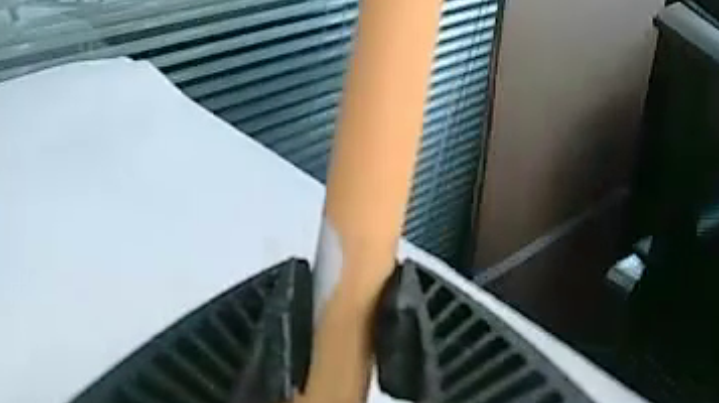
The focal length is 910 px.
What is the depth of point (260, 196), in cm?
65.3
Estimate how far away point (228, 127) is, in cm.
72.5
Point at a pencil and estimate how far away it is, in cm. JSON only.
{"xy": [387, 59], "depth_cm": 13.8}
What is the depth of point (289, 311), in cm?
12.5
